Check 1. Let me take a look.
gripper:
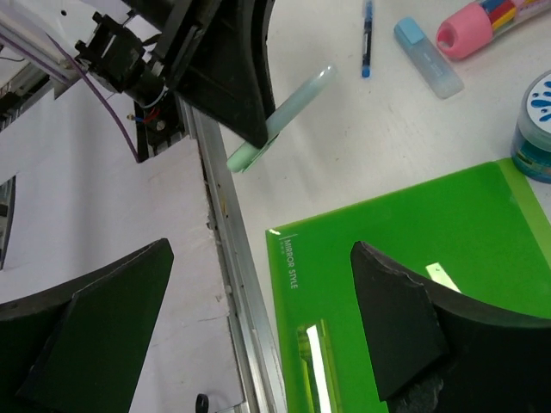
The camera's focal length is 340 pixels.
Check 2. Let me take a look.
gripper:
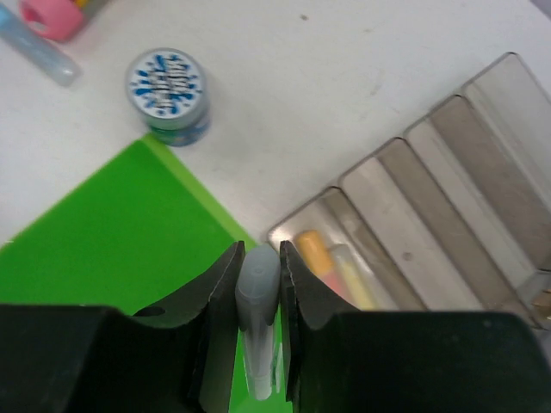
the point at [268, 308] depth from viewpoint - 11.7 centimeters
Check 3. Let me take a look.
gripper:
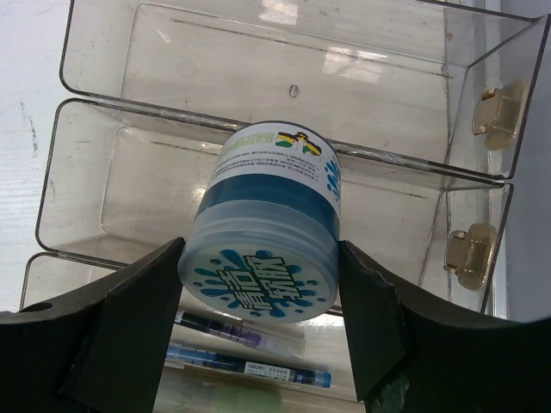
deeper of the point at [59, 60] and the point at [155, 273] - the point at [59, 60]
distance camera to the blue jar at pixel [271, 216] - 11.8 centimeters
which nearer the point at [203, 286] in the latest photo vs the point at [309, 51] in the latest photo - the point at [203, 286] in the latest photo
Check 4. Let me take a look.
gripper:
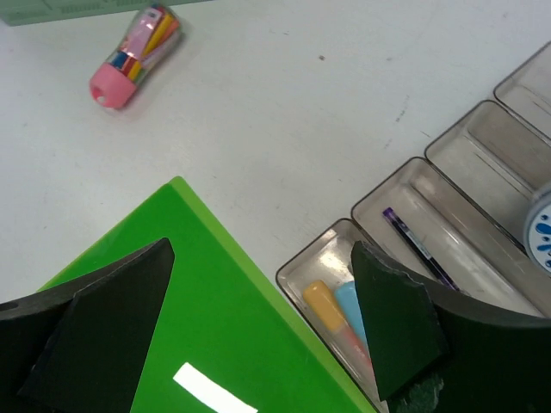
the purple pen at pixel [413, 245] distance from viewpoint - 31.1 centimeters
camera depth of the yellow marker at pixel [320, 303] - 29.4 centimeters
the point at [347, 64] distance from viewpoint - 37.5 centimeters
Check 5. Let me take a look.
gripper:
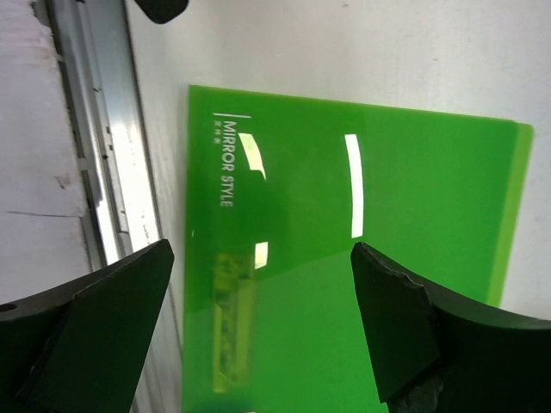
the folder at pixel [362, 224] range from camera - 23.8 centimeters
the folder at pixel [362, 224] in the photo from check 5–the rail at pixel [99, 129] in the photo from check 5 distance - 18.4 centimeters
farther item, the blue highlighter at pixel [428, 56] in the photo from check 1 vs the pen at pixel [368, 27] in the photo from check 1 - the pen
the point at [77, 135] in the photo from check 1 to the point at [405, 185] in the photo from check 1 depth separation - 38.6 centimeters
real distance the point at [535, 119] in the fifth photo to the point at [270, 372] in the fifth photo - 27.0 centimeters
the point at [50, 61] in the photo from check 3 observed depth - 22.1 centimeters
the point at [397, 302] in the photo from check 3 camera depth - 8.3 centimeters
